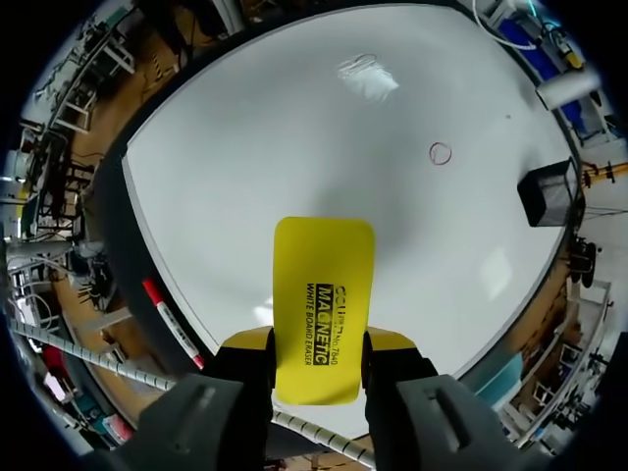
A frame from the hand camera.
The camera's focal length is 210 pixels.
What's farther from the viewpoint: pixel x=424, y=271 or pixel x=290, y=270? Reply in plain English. Pixel x=424, y=271 is farther.
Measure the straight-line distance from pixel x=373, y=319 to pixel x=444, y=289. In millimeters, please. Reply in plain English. I'd say 86 mm.
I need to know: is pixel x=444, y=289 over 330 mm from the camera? no
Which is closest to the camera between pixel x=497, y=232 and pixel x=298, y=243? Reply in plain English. Pixel x=298, y=243 is the nearer one.
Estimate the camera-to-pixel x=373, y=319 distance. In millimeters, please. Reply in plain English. It's 196 mm away.
